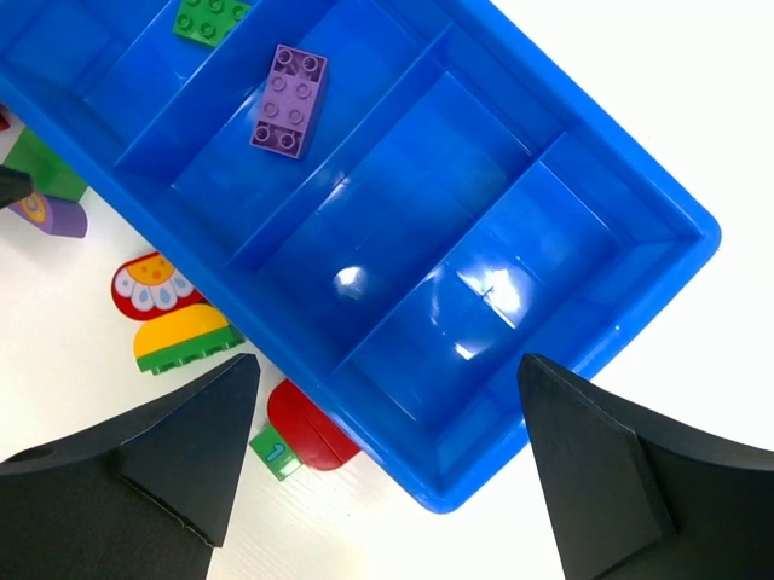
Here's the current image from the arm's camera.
In a horizontally flipped copy of this photo, which side of the purple lego at (296, 77) would the purple plastic brick at (57, 216) be on: right or left?
right

If someone behind the camera can't find the green lego at (270, 446), should I say check to the right or left of the green brick at (30, 156)?
right

If air were blown at the blue tray at (562, 253) from the photo's middle outward, which way would the blue tray at (562, 253) be pushed, right or left?
right

To drag the green lego at (270, 446) toward the centre of the photo, which way should it be pulled, right or left?
right

If this photo were printed and then turned round through a half circle, which side would the blue tray at (562, 253) be on, left or right?
left

